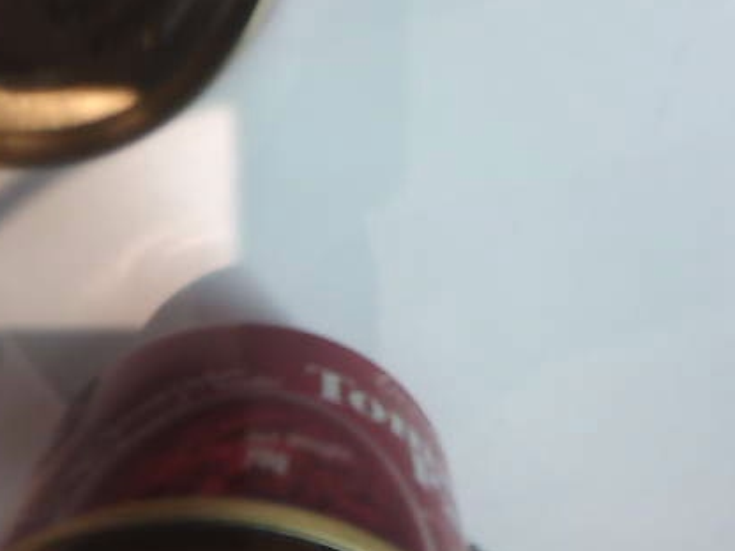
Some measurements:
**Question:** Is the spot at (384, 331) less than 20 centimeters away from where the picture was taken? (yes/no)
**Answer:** yes

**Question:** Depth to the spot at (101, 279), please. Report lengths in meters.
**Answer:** Approximately 0.12 meters.

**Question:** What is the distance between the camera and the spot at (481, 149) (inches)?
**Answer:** I'd say 4 inches.

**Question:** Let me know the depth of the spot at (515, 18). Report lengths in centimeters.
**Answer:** Looks like 10 centimeters.

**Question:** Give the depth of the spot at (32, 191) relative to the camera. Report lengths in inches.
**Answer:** That's 4 inches.

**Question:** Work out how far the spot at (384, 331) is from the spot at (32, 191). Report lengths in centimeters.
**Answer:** Around 5 centimeters.

